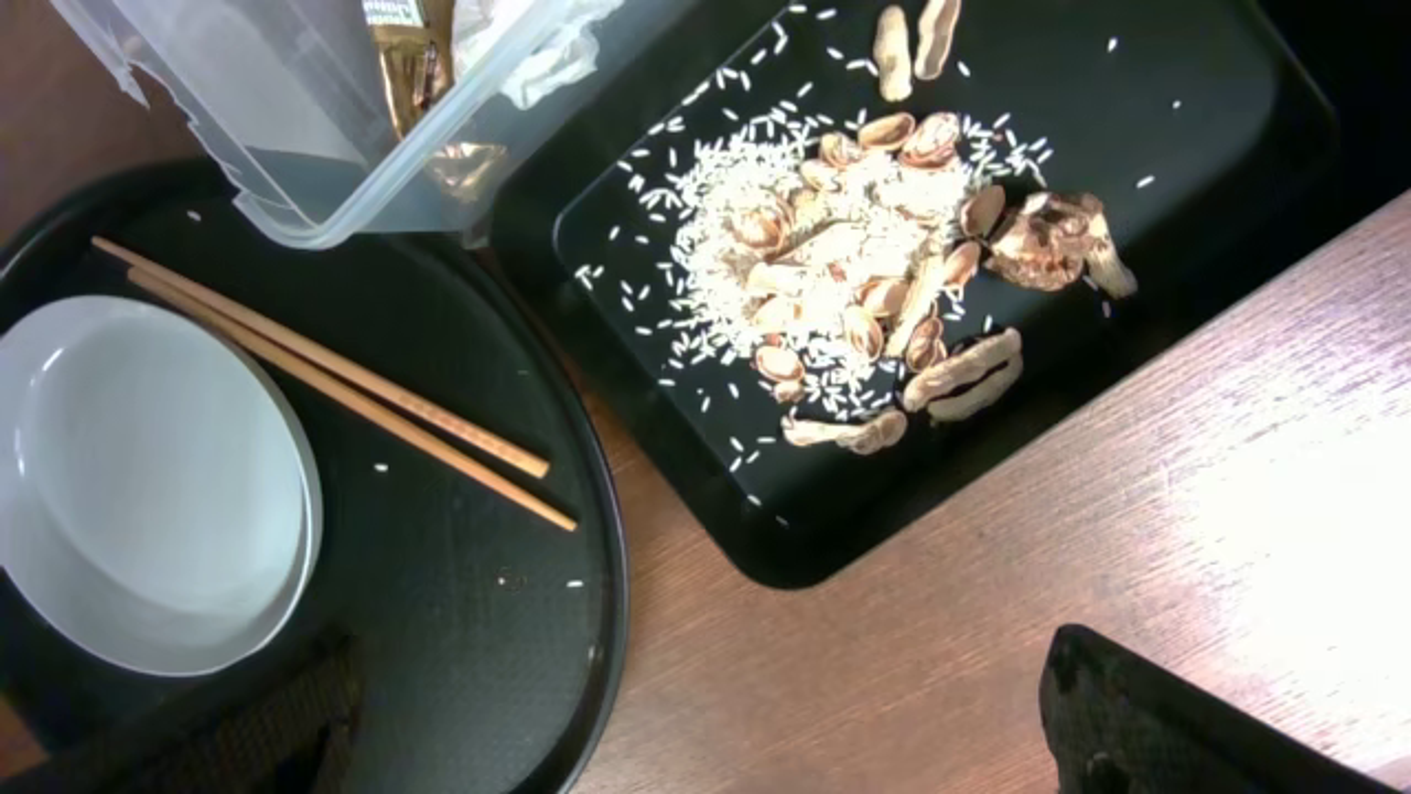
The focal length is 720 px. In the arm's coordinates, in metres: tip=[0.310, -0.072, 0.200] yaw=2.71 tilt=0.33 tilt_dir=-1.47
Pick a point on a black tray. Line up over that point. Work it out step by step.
Black tray: at (492, 642)
Spot straight below the gripper: (786, 409)
Offset right in the picture: about -0.137 m
Offset up in the picture: about -0.117 m
Picture right, in the arm's axes = (cos(yaw), sin(yaw)) = (cos(2.71), sin(2.71)) = (-0.908, 0.418)
Picture up, in the arm's axes = (-sin(yaw), cos(yaw)) = (-0.418, -0.908)
Move = offset right * picture right + offset up * picture up = -0.137 * (-0.908, 0.418) + (-0.117) * (-0.418, -0.908) = (0.173, 0.049) m
Target = tip + move = (0.310, -0.072) + (0.173, 0.049) = (0.483, -0.023) m
Distance to move = sqrt(0.173^2 + 0.049^2) = 0.180 m
Already lined up (within 0.02 m)? 0.180 >= 0.02, so no
